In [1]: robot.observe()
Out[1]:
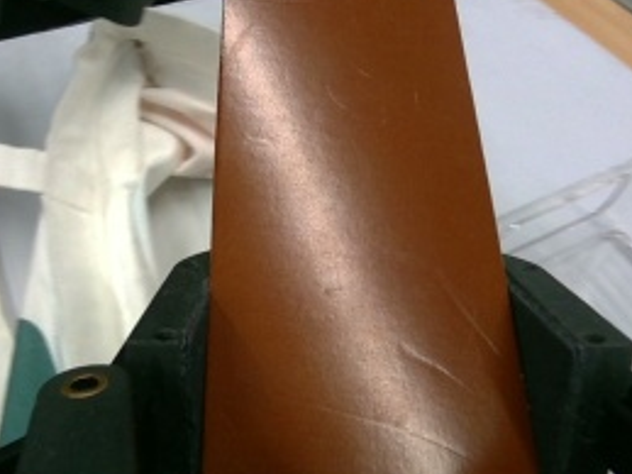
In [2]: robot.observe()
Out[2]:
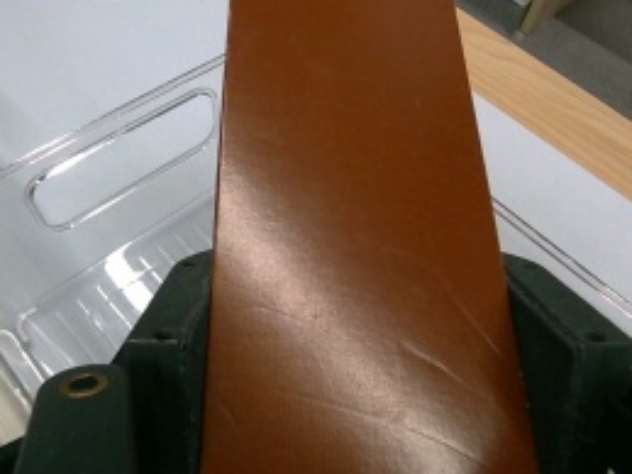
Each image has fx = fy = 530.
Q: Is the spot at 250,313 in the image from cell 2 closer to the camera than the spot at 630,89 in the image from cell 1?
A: Yep
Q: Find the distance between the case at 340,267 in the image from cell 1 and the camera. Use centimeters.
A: 8.7 cm
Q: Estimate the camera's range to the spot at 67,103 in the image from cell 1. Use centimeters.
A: 29.8 cm
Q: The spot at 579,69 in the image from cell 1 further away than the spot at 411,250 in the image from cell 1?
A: Yep
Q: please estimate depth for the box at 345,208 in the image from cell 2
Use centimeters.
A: 8.9 cm
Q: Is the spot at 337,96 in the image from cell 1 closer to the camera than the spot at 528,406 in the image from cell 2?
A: Nope
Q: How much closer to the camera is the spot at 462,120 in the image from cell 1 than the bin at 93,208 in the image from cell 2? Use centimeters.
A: 15.7 cm
